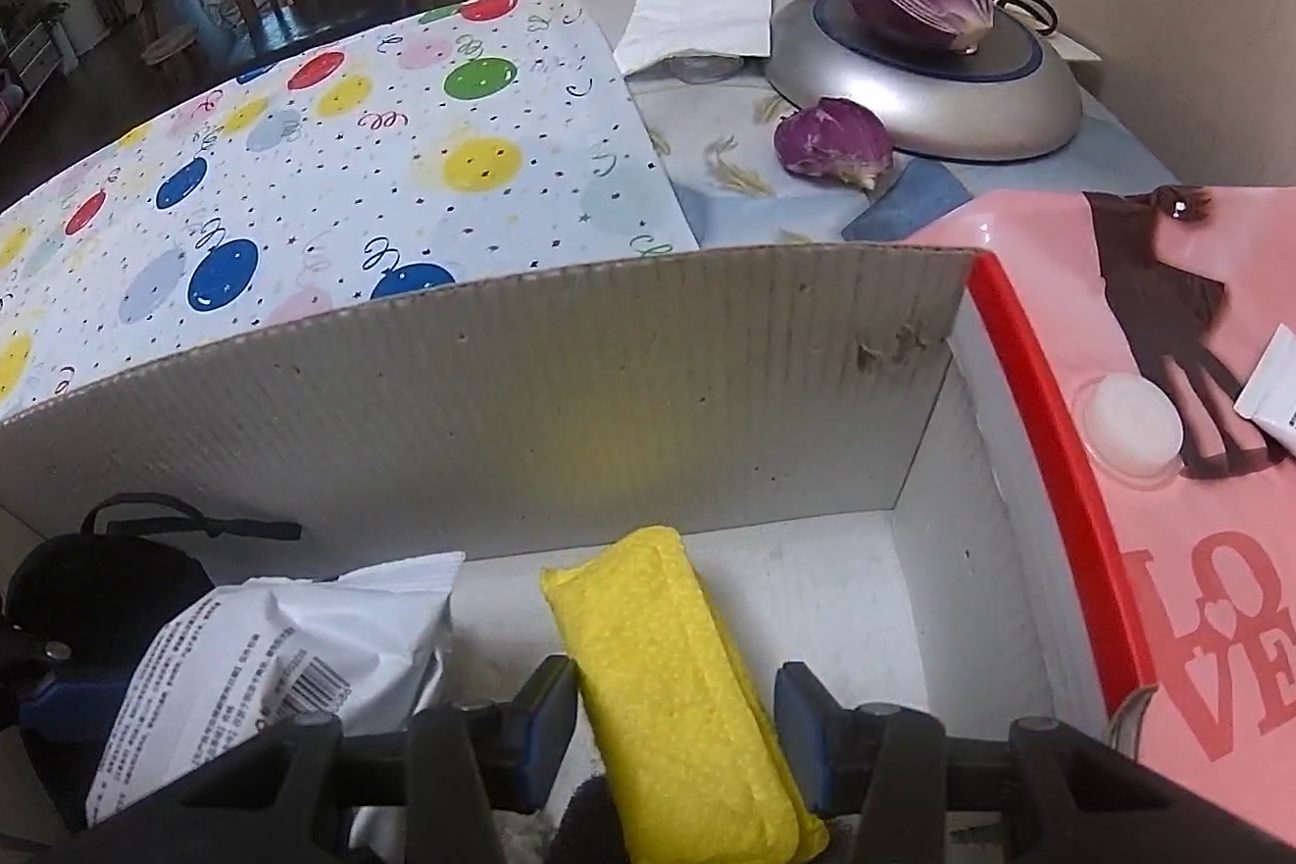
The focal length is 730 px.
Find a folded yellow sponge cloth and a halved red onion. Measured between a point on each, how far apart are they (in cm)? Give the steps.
Folded yellow sponge cloth: pixel (675, 699), depth ≈ 14.2 cm
Halved red onion: pixel (921, 3), depth ≈ 24.9 cm
Gap across the image ≈ 27.4 cm
Depth gap = 24.9 - 14.2 = 10.7 cm
Total distance = √(gap across the image² + depth gap²) = √(27.4² + 10.7²) = 29.4 cm
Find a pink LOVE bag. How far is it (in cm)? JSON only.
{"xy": [1235, 649], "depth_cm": 16.6}
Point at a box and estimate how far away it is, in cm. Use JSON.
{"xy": [460, 386], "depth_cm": 14.5}
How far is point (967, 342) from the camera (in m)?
0.129
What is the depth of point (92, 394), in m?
0.123
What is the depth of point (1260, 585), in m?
0.177
